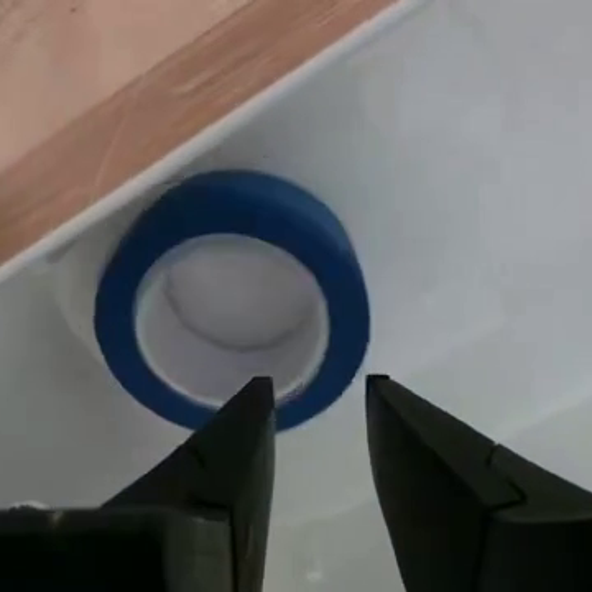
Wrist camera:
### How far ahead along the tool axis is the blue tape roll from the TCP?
0.028 meters

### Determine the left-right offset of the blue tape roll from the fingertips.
0.019 meters left

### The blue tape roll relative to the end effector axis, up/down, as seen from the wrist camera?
0.034 meters up

